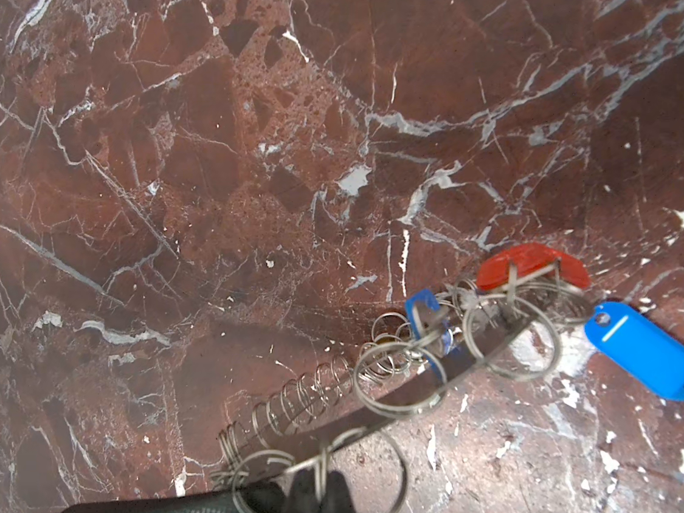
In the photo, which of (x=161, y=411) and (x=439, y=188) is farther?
(x=161, y=411)

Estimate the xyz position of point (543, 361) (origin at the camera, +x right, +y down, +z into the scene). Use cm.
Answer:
(9.9, 4.9, 21.1)

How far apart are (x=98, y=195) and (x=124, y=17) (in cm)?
14.0

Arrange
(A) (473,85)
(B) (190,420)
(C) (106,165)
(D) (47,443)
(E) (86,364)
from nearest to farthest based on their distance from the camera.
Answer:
(A) (473,85)
(B) (190,420)
(C) (106,165)
(E) (86,364)
(D) (47,443)

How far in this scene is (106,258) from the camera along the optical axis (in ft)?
1.133

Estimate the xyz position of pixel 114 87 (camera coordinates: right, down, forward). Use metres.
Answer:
(-0.192, -0.133, 0.332)

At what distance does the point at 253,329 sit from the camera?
0.283 meters

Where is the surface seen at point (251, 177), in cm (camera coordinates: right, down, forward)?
(-6.3, -5.0, 27.8)

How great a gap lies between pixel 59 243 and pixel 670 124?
0.453 meters

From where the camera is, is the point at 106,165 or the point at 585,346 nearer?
the point at 585,346

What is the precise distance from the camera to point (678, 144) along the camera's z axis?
0.186 metres

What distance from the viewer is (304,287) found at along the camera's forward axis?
26.4cm

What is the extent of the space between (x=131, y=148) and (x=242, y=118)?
11.5cm

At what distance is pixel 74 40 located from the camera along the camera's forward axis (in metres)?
0.350

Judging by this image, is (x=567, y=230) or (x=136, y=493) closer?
(x=567, y=230)

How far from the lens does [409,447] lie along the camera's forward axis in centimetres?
24.1

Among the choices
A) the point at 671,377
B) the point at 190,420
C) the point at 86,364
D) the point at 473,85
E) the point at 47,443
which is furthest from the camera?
the point at 47,443

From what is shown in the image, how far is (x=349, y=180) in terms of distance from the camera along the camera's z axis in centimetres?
24.8

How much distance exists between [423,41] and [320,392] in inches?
7.98

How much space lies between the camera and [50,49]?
36.6 centimetres

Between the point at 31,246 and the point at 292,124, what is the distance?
318mm

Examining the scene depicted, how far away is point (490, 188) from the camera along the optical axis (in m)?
0.217

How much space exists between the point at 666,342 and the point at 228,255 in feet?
0.809
